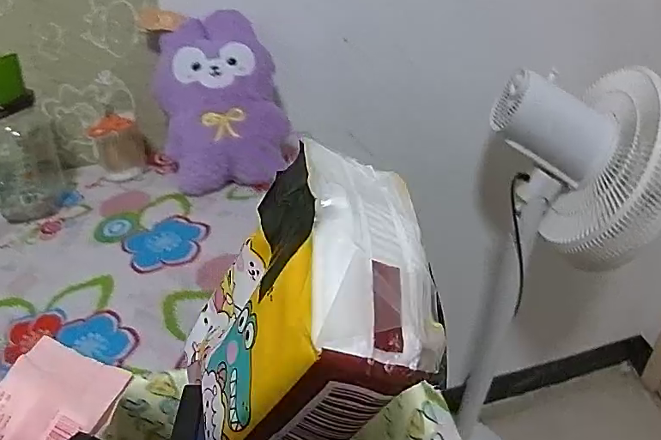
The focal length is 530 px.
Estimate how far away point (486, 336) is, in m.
0.820
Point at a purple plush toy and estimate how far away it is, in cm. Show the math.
Pixel: (215, 77)
Endpoints: (166, 112), (273, 91)
Size in pixels = sqrt((273 - 166)^2 + (112 - 91)^2) = 109 px
Physical size: about 12.1 cm
Depth = focal length * physical size / size in pixels = 530 * 12.1 / 109 = 58.8 cm
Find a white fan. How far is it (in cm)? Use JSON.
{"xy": [615, 151], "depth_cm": 52.6}
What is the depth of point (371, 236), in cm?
7.7
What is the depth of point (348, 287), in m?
0.071
